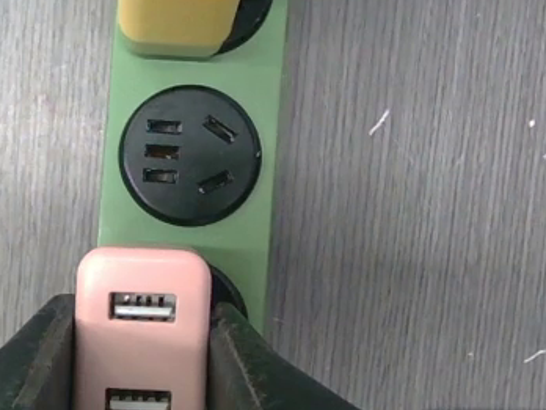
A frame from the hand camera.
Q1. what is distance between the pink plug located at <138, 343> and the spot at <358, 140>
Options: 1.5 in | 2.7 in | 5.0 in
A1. 5.0 in

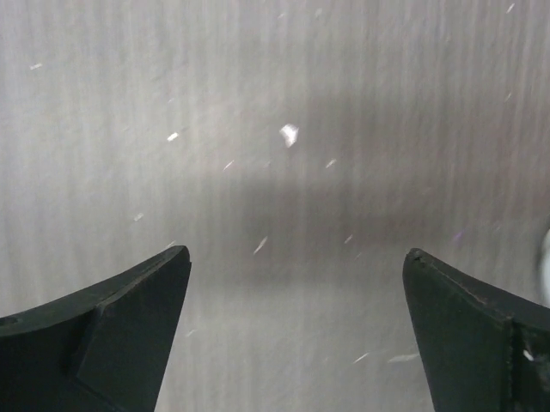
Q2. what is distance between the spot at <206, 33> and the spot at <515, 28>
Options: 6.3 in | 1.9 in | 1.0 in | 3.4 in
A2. 6.3 in

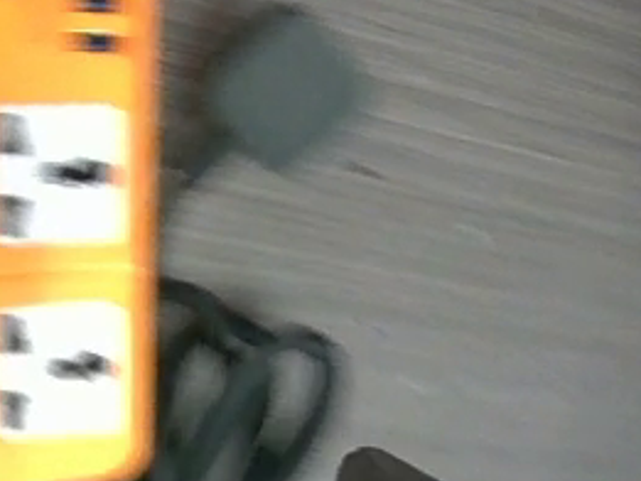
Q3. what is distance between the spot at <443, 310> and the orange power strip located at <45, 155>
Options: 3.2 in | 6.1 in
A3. 6.1 in

